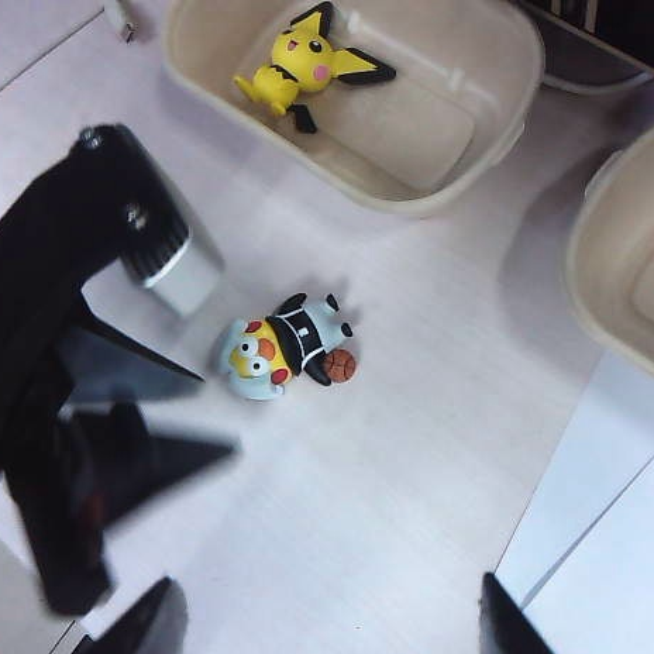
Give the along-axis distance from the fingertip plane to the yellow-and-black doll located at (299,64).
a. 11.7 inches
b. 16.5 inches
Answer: a.
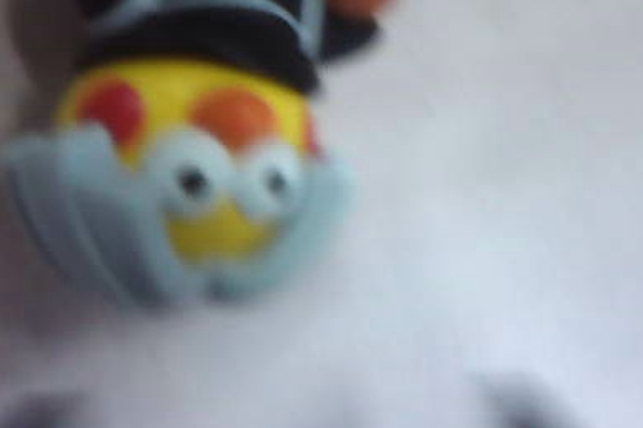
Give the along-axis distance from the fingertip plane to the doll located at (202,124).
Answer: 0.3 inches
